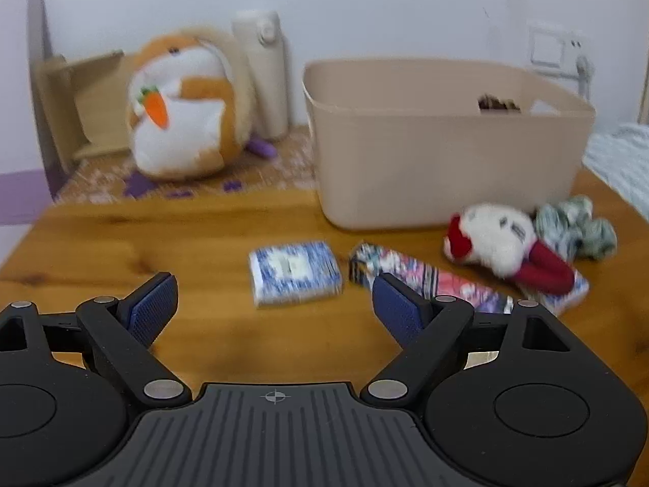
Query: How wide should I open the fingers to get around the blue-and-white tissue pack? Report lengths in millimetres. Number only.
Result: 64
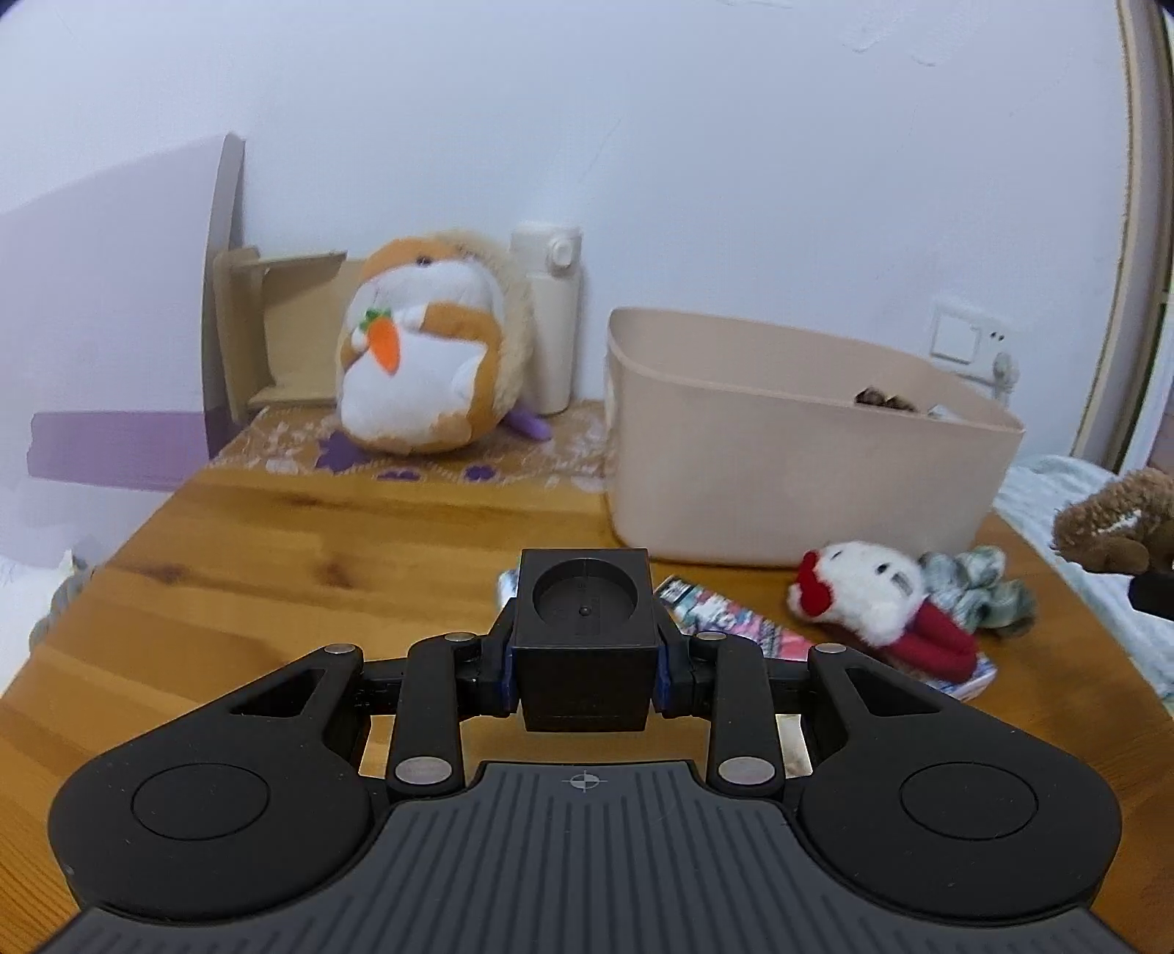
Query: How wide should I open the fingers to get around the dark cube at (585, 624)? Report lengths in millimetres. Number only.
Result: 30
